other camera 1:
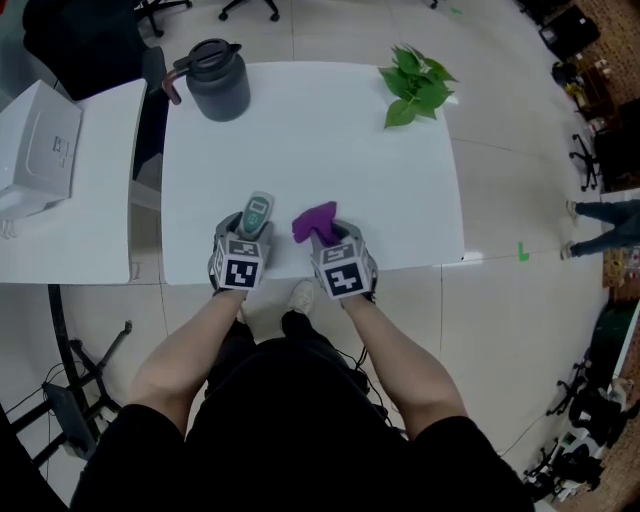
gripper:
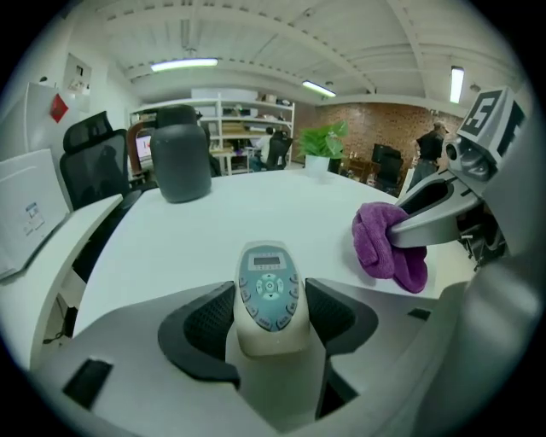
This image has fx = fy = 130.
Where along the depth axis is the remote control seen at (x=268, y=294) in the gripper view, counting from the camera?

The remote control seen at (x=268, y=294) in the gripper view is at a depth of 0.093 m.

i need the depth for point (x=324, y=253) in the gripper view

The depth of point (x=324, y=253) in the gripper view is 0.159 m.

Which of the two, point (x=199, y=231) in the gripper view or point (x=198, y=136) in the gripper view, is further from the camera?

Between point (x=198, y=136) in the gripper view and point (x=199, y=231) in the gripper view, the one that lies farther from the camera is point (x=198, y=136) in the gripper view.

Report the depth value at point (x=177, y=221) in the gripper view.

Looking through the camera, point (x=177, y=221) in the gripper view is about 0.206 m away.

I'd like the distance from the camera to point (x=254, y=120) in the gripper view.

The estimated depth of point (x=254, y=120) in the gripper view from the camera is 2.684 m.

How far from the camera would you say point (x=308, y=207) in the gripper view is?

The scene depth at point (x=308, y=207) in the gripper view is 0.271 m.

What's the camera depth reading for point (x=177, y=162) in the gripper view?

The picture puts point (x=177, y=162) in the gripper view at a depth of 0.221 m.

